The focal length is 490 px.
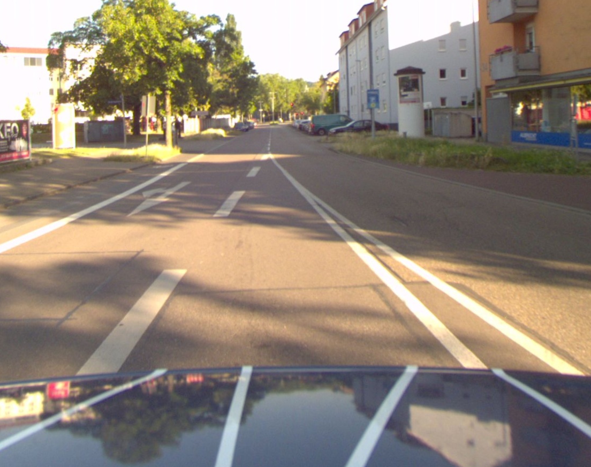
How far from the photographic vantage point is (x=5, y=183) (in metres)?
13.5

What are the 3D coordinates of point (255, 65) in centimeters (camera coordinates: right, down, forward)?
(-557, -2225, 6198)

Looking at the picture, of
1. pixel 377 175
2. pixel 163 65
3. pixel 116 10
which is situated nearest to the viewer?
pixel 377 175

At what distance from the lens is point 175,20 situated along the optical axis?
22.9 m

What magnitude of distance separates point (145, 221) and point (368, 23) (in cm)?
5293

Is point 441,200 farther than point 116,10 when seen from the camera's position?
No

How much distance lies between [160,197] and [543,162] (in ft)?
34.9

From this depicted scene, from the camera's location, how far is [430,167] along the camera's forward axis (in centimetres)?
1596

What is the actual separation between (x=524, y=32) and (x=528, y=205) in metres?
17.0

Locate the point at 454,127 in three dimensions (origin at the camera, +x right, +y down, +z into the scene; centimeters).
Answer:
(1018, -699, 3225)

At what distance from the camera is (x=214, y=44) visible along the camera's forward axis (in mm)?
24492

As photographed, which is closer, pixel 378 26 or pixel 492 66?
pixel 492 66

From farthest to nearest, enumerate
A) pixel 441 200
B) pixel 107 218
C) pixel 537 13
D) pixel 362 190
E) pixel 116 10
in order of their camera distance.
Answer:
pixel 116 10 → pixel 537 13 → pixel 362 190 → pixel 441 200 → pixel 107 218

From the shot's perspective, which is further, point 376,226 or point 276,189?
point 276,189

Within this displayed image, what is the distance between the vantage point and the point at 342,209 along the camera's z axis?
31.2 ft

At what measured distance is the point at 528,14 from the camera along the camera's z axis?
2088 centimetres

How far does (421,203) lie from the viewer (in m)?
10.3

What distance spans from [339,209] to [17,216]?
6438 mm

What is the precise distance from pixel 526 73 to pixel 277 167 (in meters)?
12.3

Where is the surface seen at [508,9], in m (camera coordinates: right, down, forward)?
(9.44, -9.90, 21.10)

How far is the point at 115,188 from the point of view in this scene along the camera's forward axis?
13152mm

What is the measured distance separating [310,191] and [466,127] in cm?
2397

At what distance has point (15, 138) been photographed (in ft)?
53.3
